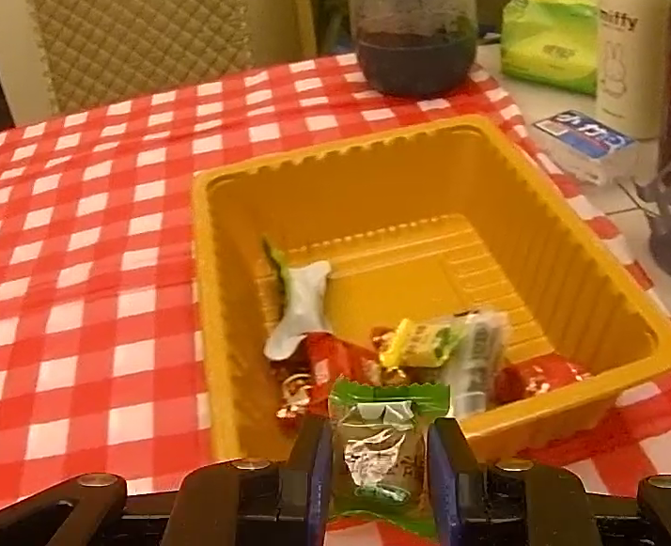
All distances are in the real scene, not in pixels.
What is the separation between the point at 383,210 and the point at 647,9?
0.27m

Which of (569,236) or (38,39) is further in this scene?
(38,39)

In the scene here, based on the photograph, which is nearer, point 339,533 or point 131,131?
point 339,533

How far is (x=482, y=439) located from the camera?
0.27 meters

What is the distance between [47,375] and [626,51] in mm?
500

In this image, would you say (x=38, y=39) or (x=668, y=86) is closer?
(x=668, y=86)

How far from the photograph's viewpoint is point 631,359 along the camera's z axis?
317 millimetres

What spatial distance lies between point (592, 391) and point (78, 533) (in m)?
0.24

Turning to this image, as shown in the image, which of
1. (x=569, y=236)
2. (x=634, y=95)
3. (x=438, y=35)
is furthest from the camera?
(x=438, y=35)

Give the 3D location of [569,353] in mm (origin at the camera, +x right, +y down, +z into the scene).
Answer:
(128, 45, 369)

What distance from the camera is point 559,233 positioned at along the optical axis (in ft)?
1.24

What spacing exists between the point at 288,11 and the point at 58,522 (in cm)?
152.3

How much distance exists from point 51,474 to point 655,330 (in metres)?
0.33

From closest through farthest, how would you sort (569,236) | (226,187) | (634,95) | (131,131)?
(569,236) → (226,187) → (634,95) → (131,131)

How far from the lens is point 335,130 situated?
2.093ft

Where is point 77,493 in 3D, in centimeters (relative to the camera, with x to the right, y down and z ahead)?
(-3.5, 3.0, 8.7)

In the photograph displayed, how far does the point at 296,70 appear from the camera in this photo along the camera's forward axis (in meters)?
0.78

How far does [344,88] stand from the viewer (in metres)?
0.72

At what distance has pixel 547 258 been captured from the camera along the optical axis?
0.39 metres

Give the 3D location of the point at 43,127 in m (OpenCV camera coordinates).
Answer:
(-0.346, -0.170, 0.768)

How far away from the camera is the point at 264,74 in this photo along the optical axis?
78.1 cm

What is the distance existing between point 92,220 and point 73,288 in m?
0.10

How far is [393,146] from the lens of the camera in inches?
18.91
